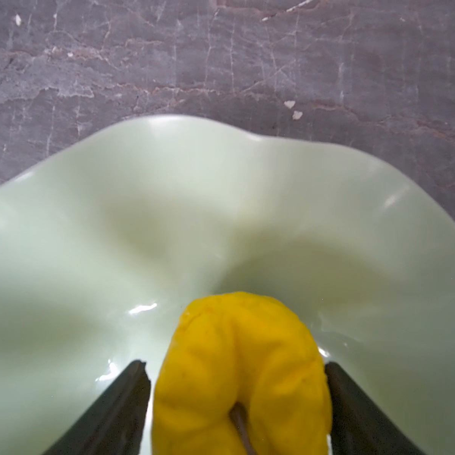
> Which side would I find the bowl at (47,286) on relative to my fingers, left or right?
left
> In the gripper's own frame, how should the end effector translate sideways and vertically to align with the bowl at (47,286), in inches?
left: 3.1 inches, up: 0.9 inches
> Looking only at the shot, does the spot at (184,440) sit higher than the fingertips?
no
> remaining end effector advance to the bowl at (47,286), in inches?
approximately 0.7 inches
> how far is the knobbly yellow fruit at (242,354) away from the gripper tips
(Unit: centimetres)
approximately 2.0 centimetres
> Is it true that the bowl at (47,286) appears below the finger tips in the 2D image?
no
